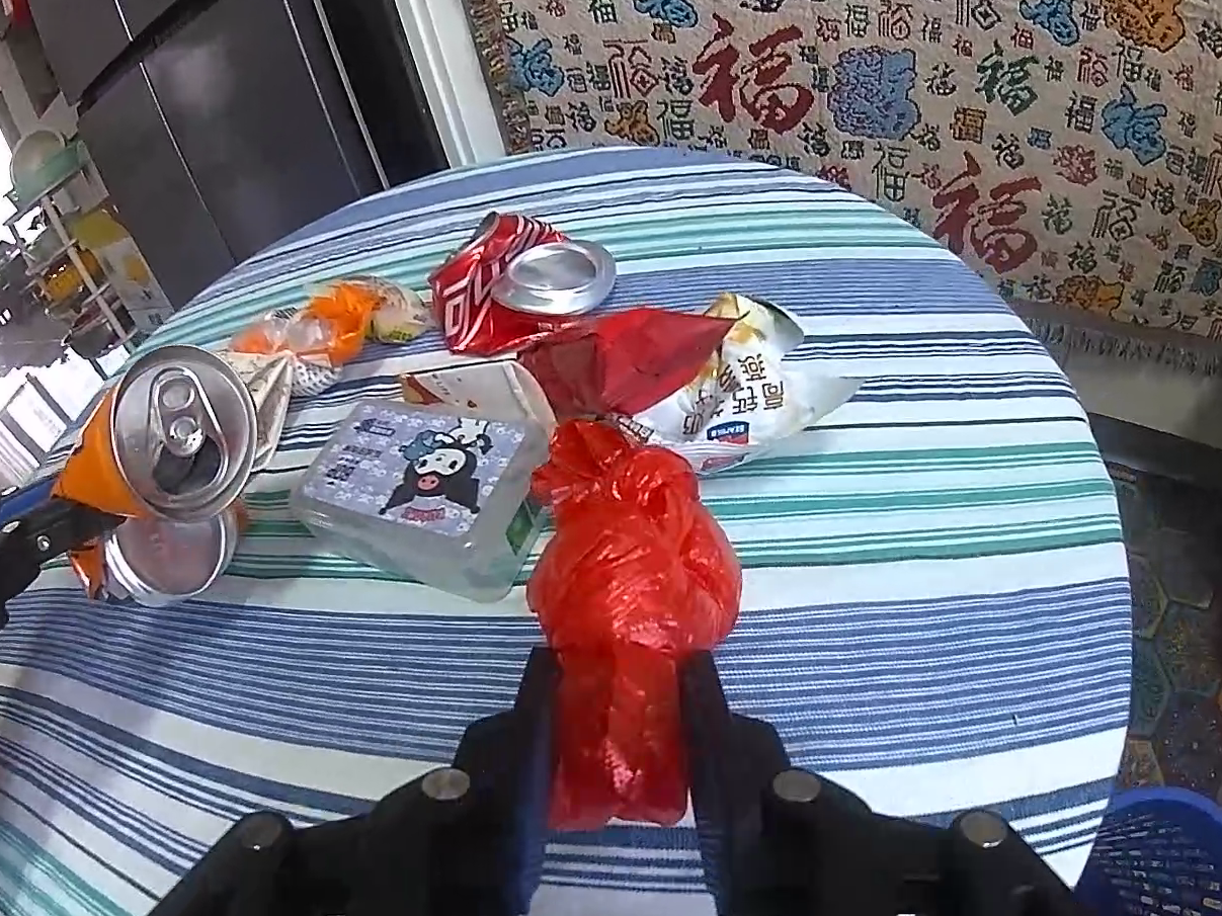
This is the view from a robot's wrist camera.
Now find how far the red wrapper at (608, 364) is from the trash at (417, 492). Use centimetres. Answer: The trash at (417, 492) and the red wrapper at (608, 364) sit about 8.4 cm from each other.
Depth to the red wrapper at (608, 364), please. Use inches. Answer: The z-distance from the camera to the red wrapper at (608, 364) is 5.9 in.
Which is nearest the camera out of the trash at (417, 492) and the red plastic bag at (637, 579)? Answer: In the comparison between the trash at (417, 492) and the red plastic bag at (637, 579), the closer to the camera is the red plastic bag.
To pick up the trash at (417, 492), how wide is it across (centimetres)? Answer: The span of the trash at (417, 492) from edge to edge is 6.1 cm.
